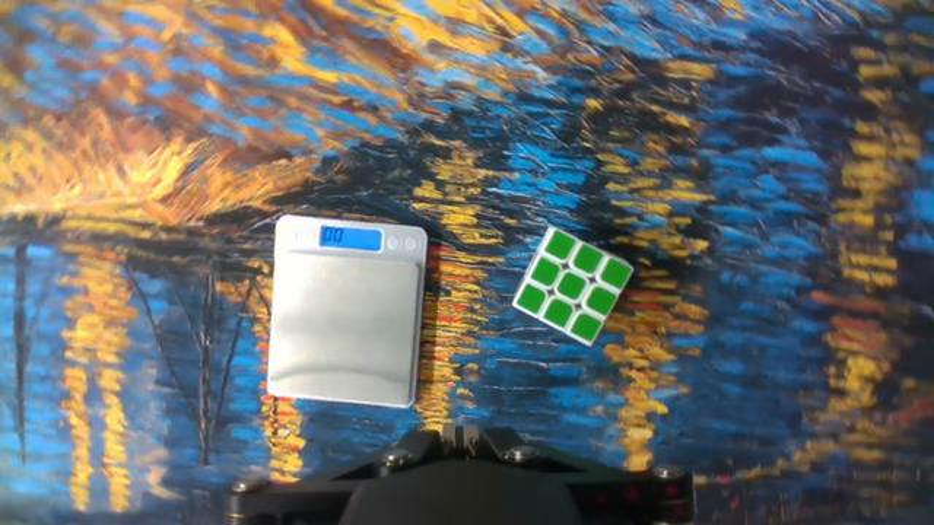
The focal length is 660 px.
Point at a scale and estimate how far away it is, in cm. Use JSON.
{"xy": [348, 274], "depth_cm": 45.2}
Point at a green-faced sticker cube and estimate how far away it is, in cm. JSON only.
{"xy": [575, 277], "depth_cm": 39.8}
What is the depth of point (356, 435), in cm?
47.3
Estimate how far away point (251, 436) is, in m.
0.481
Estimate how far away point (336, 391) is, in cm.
45.7
